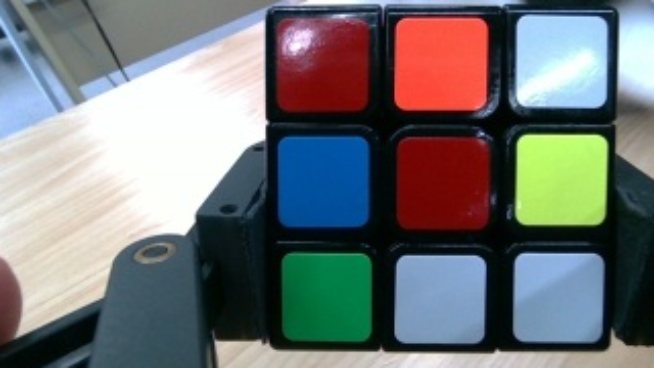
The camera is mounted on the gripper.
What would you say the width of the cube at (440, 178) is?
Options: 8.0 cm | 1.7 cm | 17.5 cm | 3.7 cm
1.7 cm
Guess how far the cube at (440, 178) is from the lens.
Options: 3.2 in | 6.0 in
3.2 in
